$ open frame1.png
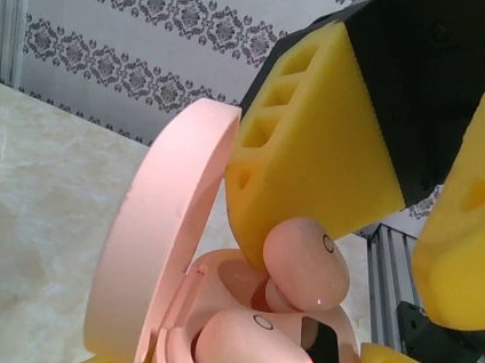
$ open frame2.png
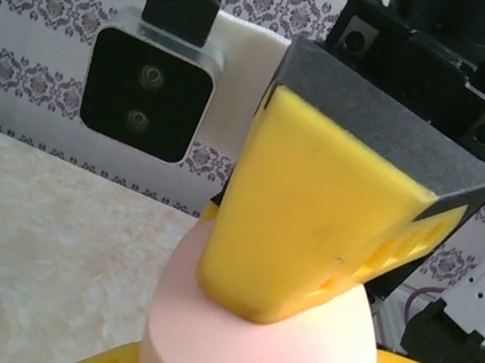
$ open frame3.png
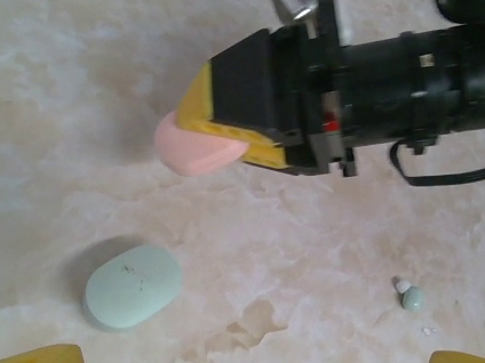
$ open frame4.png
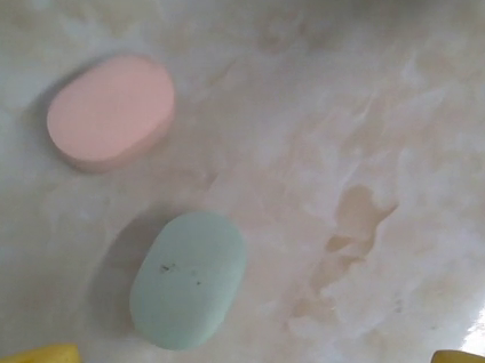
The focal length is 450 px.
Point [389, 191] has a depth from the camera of 23.3 cm.
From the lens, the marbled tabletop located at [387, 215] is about 22.9 cm away.
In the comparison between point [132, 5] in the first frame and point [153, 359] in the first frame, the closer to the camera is point [153, 359] in the first frame.
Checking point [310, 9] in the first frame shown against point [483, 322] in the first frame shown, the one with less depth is point [483, 322] in the first frame shown.
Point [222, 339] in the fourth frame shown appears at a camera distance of 20.2 cm.
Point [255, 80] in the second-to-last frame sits 23.7 cm from the camera.
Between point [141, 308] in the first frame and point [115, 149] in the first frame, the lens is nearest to point [141, 308] in the first frame.
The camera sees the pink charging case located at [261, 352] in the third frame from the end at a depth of 7.2 cm.
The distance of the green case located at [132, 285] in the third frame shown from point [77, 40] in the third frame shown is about 21.0 cm.
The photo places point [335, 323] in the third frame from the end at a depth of 8.1 cm.
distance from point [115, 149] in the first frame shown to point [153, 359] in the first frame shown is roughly 66.1 cm
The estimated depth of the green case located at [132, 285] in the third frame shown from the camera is 25.6 cm.
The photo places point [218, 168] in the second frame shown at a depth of 77.7 cm.
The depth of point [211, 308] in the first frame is 8.5 cm.
